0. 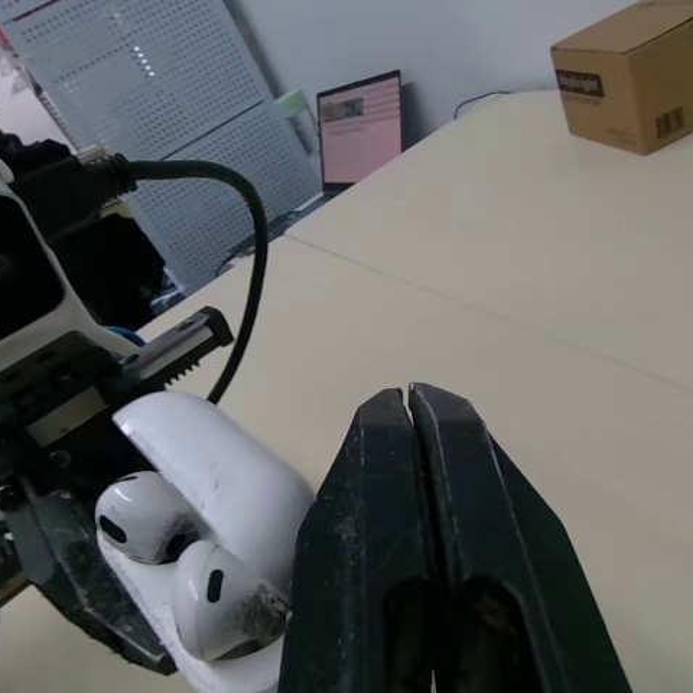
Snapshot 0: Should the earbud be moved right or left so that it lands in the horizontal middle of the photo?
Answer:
Right.
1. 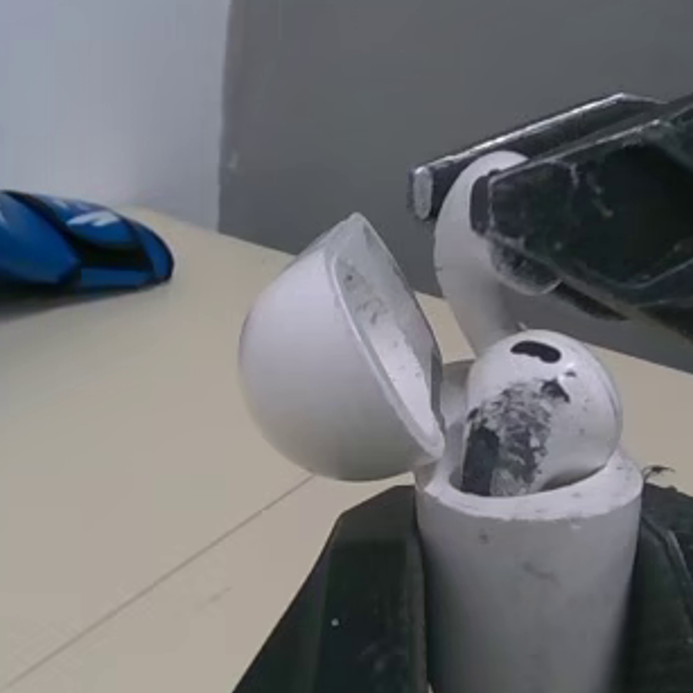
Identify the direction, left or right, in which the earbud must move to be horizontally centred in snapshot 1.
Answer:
Left.
